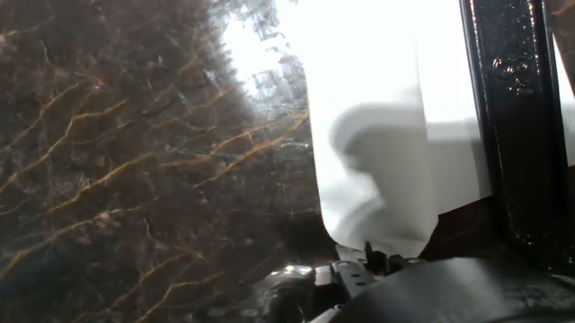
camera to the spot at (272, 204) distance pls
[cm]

From where the picture was taken, the spot at (272, 204) is about 30.1 cm away.

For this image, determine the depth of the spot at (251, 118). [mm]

Relative to the camera, the spot at (251, 118) sits at a depth of 290 mm.

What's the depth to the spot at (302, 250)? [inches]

The depth of the spot at (302, 250) is 12.1 in.

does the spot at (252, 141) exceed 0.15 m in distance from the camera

yes

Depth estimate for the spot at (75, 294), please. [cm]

The camera sees the spot at (75, 294) at a depth of 32.9 cm.

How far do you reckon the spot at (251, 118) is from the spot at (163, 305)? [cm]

The spot at (251, 118) and the spot at (163, 305) sit about 16.6 cm from each other.

